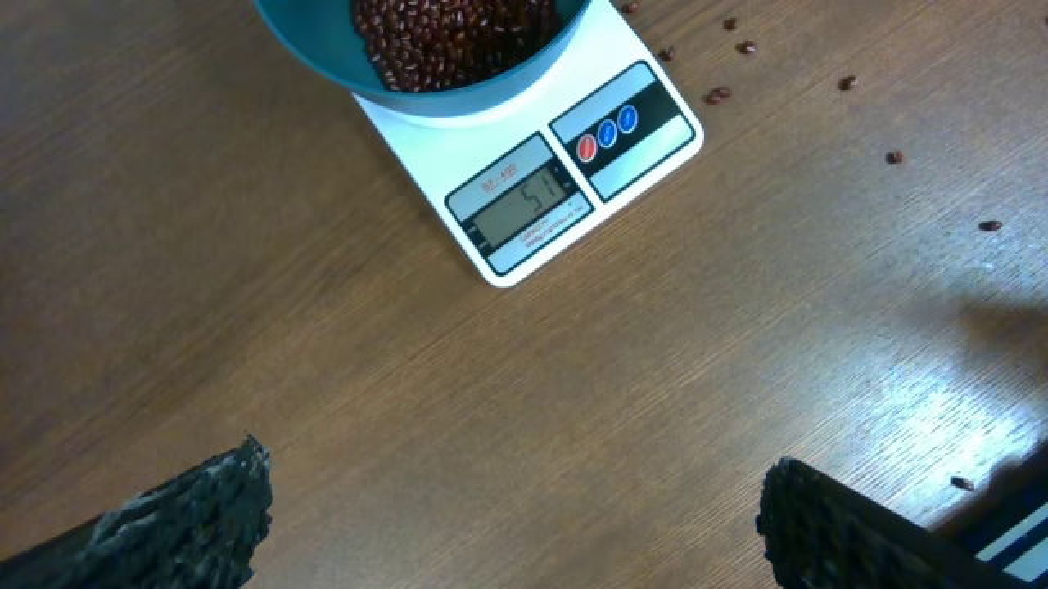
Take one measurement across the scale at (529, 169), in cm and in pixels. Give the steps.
Actual size ≈ 15.2 cm
Edge pixels: (427, 197), (642, 44)
Apparent size = √((642 − 427)² + (197 − 44)²) = 264 px
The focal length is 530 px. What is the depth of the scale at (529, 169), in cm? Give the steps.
Depth = focal length × actual size / apparent size = 530 × 15.2 / 264 = 30.5 cm
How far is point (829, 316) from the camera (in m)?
0.310
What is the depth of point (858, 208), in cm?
31.5
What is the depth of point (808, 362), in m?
0.308
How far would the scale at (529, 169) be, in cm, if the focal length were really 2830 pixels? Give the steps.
Depth = focal length × actual size / apparent size = 2830 × 15.2 / 264 = 162.9 cm
